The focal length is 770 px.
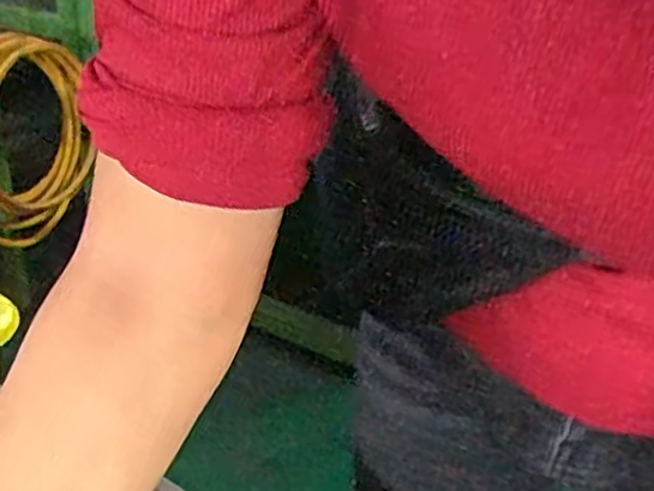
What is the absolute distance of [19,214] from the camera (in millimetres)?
1466

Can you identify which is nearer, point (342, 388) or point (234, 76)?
point (234, 76)

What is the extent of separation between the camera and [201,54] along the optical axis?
255mm

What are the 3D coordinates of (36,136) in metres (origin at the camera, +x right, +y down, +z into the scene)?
(-0.577, -0.224, 1.486)

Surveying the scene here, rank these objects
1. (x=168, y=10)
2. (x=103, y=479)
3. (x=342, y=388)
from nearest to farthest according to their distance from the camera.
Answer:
(x=168, y=10)
(x=103, y=479)
(x=342, y=388)

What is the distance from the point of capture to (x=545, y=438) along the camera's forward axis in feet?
1.577

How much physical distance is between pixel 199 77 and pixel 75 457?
15.9 cm

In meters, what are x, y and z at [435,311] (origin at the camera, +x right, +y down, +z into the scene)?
(0.055, 0.036, 0.436)

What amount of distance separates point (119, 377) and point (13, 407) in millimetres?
50

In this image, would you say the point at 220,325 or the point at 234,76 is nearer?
the point at 234,76

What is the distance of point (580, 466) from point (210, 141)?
1.044ft

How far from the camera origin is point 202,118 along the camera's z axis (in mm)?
267

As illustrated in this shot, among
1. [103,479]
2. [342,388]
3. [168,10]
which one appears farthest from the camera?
[342,388]

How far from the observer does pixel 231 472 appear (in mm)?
478

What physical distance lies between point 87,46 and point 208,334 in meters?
1.413

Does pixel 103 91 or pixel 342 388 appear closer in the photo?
pixel 103 91

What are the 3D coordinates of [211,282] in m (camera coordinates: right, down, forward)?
(-0.047, 0.015, 0.313)

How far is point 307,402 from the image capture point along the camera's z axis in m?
0.504

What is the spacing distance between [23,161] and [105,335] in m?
1.279

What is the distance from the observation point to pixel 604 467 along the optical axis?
468mm

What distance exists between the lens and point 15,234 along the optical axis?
1471 millimetres

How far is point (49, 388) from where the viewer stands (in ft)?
1.004
